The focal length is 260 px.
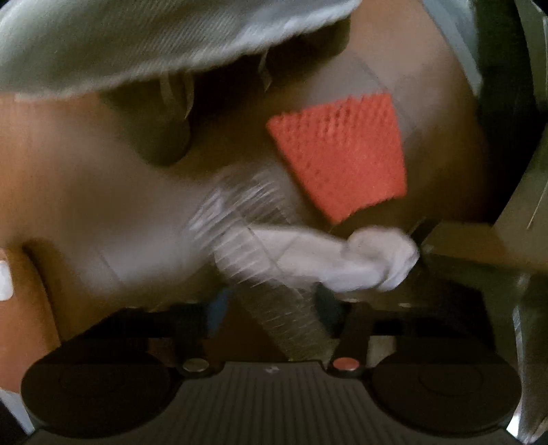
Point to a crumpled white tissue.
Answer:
(360, 260)

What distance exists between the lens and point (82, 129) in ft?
0.61

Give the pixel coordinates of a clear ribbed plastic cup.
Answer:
(259, 246)

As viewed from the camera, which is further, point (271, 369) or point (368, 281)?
point (368, 281)

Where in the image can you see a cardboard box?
[25,331]

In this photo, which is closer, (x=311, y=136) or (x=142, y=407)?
(x=142, y=407)

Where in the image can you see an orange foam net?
(342,154)

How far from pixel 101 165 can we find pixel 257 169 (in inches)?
5.65

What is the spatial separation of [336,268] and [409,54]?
0.23 meters

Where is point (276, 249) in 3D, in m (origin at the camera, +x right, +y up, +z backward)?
(0.002, -0.013, -0.192)

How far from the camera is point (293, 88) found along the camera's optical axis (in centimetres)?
19.5

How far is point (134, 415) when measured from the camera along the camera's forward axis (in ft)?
0.12

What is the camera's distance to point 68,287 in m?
0.20

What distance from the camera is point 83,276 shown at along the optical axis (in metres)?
0.20

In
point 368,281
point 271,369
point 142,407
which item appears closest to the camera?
point 142,407

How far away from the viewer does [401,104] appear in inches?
7.87

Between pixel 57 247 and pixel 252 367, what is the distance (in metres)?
0.26

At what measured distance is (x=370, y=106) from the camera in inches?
7.66

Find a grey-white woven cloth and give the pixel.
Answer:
(136, 40)

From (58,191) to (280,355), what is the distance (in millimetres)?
271

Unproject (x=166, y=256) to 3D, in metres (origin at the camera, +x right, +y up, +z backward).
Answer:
(-0.089, -0.020, -0.204)

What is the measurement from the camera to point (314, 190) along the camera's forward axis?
7.98 inches
